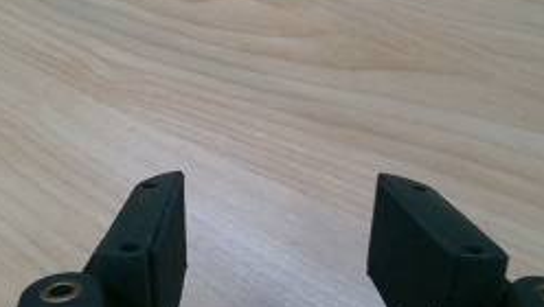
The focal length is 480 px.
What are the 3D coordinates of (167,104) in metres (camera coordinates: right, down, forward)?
(-0.039, -0.018, 0.177)

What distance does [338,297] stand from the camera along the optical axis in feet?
0.430

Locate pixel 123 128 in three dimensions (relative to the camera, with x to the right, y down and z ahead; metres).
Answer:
(-0.053, -0.009, 0.168)

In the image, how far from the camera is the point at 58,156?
157 millimetres

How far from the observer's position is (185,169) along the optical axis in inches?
6.18

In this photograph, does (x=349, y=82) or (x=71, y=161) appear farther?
(x=349, y=82)

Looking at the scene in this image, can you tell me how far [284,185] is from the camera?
0.155m

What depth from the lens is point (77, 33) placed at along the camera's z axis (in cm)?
20.2

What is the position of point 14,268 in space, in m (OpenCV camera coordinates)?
(-0.074, 0.033, 0.130)

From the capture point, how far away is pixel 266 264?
136 millimetres

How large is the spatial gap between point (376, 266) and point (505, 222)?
0.228 feet

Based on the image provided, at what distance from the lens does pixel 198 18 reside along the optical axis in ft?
0.700

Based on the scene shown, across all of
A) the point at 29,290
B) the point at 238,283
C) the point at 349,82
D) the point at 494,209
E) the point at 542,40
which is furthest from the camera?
the point at 542,40

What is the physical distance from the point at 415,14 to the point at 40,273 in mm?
186

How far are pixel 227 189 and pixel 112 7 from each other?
4.53 inches

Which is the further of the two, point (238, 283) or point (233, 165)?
point (233, 165)

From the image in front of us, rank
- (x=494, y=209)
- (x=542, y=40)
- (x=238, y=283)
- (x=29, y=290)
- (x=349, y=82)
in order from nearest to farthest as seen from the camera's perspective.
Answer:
(x=29, y=290) < (x=238, y=283) < (x=494, y=209) < (x=349, y=82) < (x=542, y=40)

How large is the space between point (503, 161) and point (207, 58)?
116 millimetres

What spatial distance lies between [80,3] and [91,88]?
60 mm

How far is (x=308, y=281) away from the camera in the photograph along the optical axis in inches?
5.26

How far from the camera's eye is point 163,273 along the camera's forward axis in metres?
0.078

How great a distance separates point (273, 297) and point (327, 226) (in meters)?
0.029
